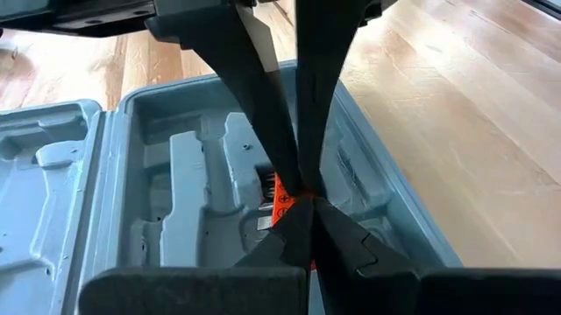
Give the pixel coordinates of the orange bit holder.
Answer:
[282, 206]

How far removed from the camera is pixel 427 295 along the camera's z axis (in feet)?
0.117

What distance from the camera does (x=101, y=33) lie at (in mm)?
107

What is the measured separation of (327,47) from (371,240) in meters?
0.058

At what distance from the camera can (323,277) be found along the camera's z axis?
84 millimetres

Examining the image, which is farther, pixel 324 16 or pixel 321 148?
pixel 321 148

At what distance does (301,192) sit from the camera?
0.385ft

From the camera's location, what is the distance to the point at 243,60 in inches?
3.67

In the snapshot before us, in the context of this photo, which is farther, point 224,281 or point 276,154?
point 276,154

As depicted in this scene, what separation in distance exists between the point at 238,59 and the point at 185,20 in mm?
19

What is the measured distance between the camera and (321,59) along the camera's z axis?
0.292 feet

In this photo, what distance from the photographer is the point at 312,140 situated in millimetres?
104

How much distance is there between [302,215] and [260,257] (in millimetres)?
27

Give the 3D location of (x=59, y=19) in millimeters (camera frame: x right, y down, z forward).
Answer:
(-73, -46, 91)

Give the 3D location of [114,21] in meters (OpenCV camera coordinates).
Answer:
(-0.061, -0.050, 0.102)

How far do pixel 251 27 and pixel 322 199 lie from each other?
0.063 metres

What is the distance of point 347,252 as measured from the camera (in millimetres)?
64
